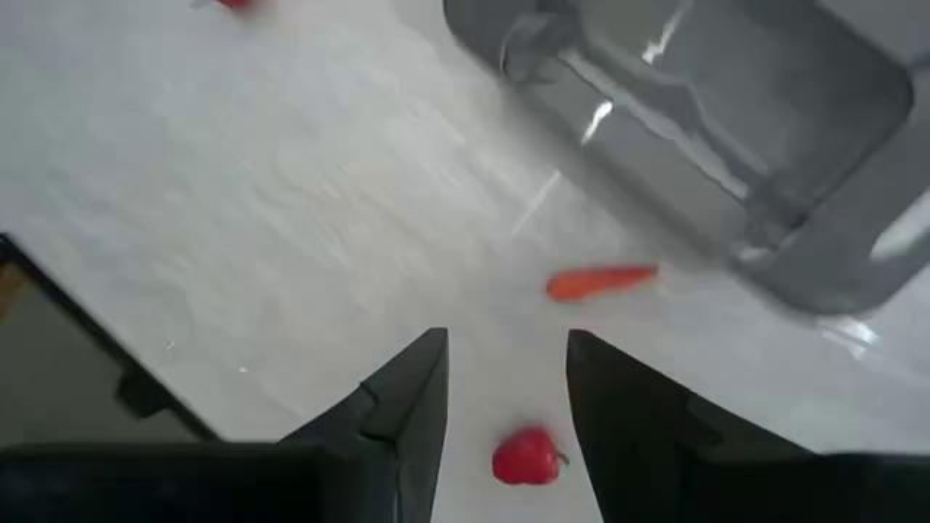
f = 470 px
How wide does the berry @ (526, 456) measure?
About 3.9 cm.
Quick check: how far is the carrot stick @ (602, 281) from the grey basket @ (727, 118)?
About 10.2 cm.
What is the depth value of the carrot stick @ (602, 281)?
About 24.8 cm.
